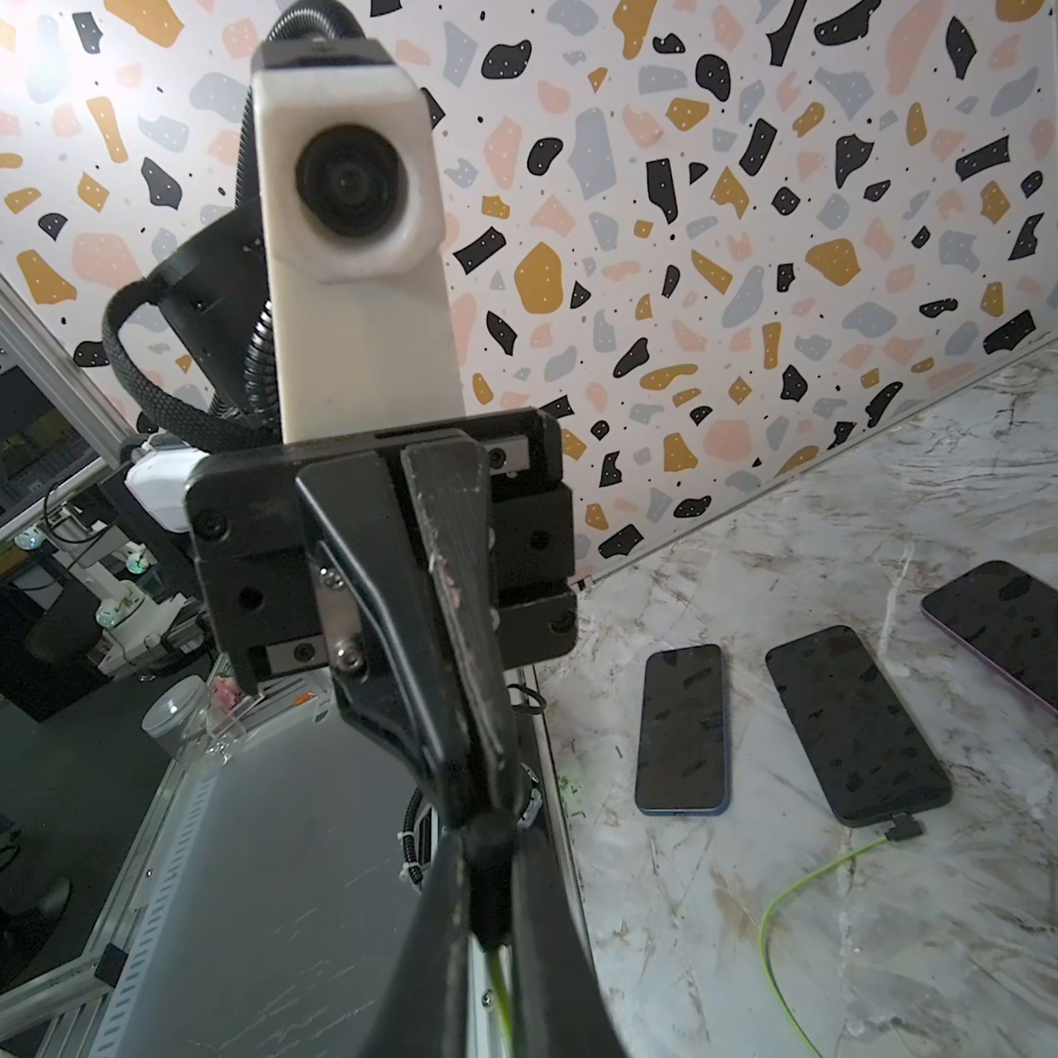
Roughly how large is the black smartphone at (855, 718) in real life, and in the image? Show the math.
Physical size ≈ 13.8 cm
Endpoints: (816, 632), (899, 813)
Size in the image = √((899 − 816)² + (813 − 632)²) = 199 px
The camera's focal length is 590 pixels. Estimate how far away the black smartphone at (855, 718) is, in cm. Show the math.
Depth = focal length × physical size / size in the image = 590 × 13.8 / 199 = 40.9 cm
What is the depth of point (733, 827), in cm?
42.1
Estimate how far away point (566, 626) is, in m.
0.18
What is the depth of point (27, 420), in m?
0.75
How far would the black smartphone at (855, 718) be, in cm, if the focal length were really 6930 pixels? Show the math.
Depth = focal length × physical size / size in the image = 6930 × 13.8 / 199 = 480.6 cm
